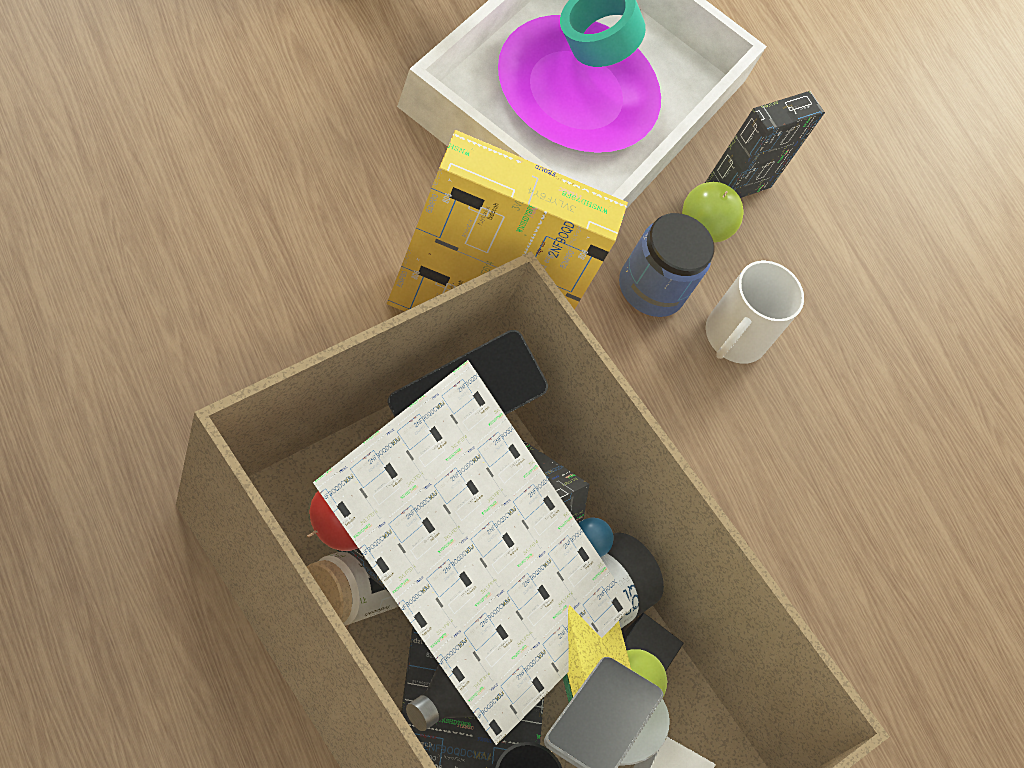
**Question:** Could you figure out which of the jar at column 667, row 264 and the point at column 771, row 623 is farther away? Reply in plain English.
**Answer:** The jar at column 667, row 264, it's more distant.

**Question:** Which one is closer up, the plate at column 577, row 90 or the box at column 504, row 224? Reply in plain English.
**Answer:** The closer one is the box.

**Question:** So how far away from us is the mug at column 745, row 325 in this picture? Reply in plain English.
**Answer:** Roughly 1.81 m.

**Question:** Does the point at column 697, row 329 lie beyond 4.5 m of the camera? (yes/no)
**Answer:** No.

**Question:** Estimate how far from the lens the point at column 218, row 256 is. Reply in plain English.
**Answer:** 1.77 m, roughly.

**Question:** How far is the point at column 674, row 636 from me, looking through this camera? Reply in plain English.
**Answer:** Approximately 1.63 m.

